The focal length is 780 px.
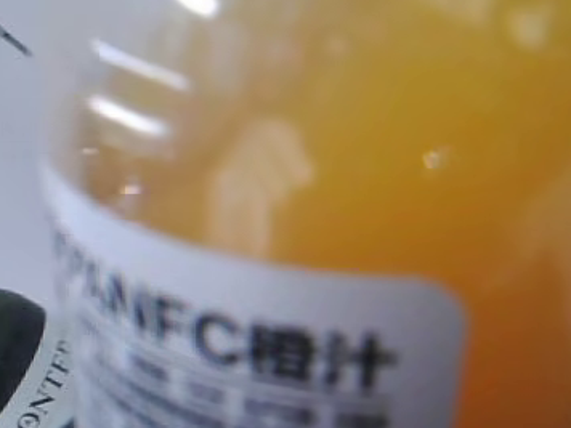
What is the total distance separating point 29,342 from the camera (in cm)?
27.9

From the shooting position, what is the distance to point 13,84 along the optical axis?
1.303ft

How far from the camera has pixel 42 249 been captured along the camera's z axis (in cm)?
43.6

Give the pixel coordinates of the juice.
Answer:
(401, 214)

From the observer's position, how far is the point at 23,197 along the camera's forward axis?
422 millimetres

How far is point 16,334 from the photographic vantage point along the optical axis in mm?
279

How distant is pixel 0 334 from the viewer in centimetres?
27.6

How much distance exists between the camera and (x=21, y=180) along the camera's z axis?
418 millimetres

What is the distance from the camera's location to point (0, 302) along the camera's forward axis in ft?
0.937
